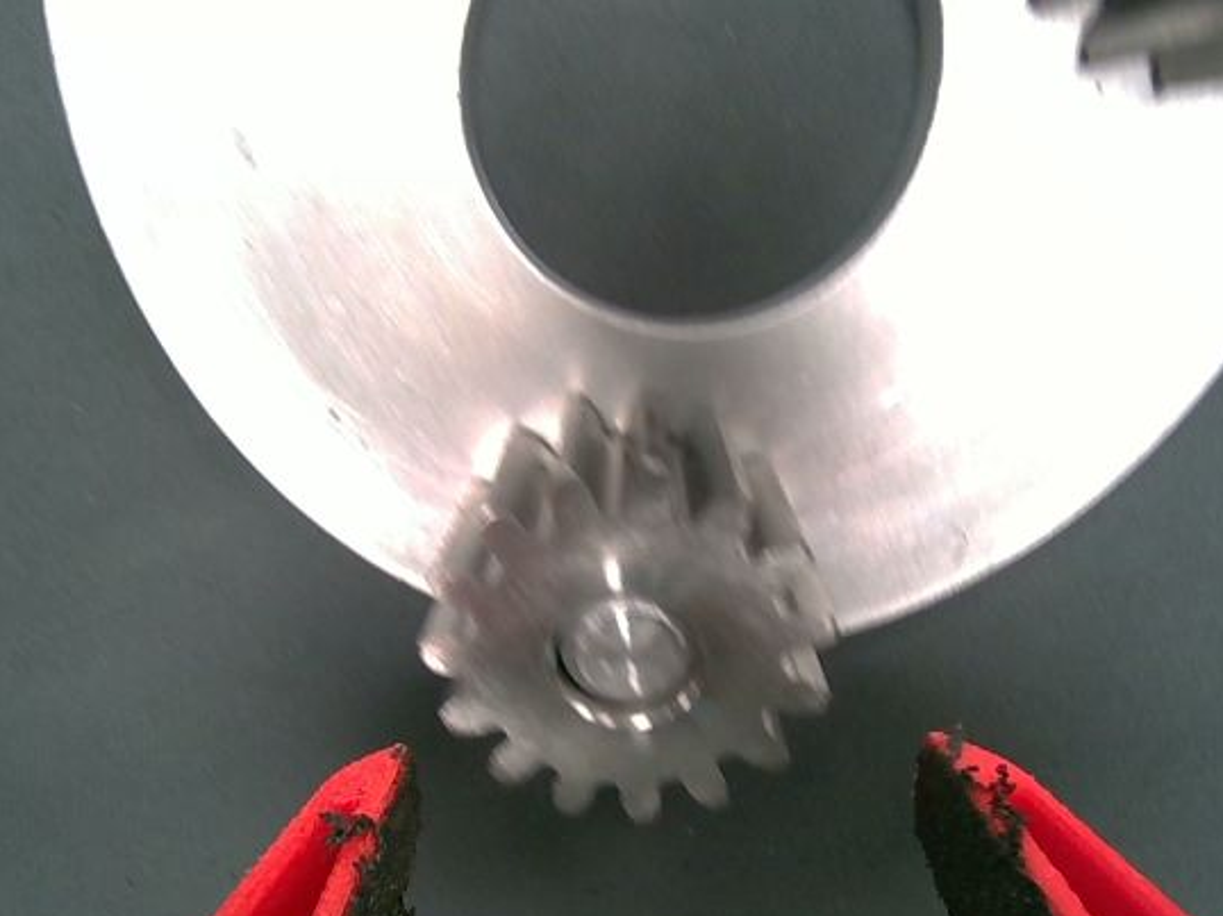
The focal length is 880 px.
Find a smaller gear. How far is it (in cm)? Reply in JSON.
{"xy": [628, 623], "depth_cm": 9.4}
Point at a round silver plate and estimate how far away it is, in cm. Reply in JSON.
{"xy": [1083, 248], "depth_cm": 9.9}
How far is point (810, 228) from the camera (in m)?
0.104
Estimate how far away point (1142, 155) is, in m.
0.095
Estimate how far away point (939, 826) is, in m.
0.094
